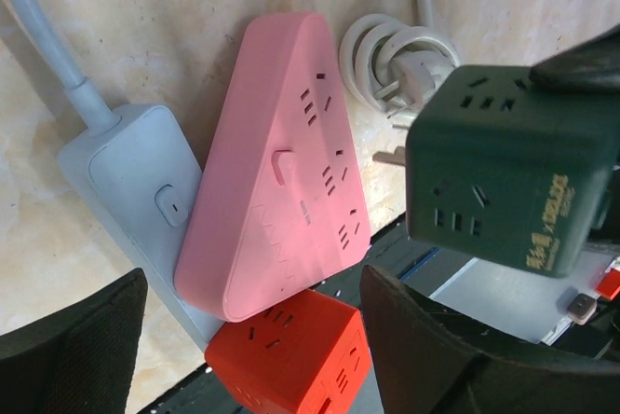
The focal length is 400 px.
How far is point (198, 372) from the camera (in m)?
0.274
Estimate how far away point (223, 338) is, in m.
0.205
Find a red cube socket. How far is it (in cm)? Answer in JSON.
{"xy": [289, 361], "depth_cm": 18.5}
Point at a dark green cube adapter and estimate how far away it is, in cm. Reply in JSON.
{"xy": [514, 146], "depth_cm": 12.0}
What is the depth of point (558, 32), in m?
0.322
